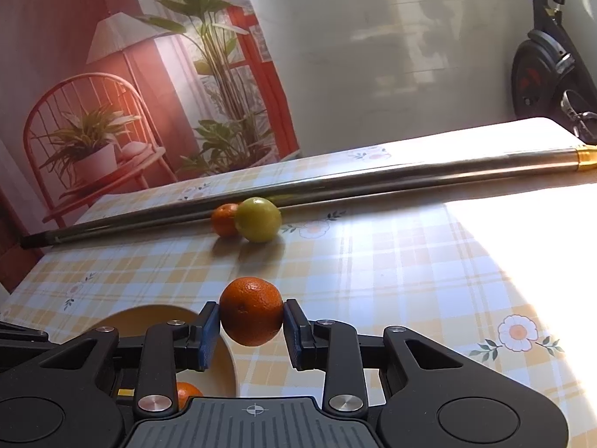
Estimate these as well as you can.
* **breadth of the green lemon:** 1.8in
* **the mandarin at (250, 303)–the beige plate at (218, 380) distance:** 4.3in
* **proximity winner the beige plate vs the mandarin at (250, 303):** the mandarin
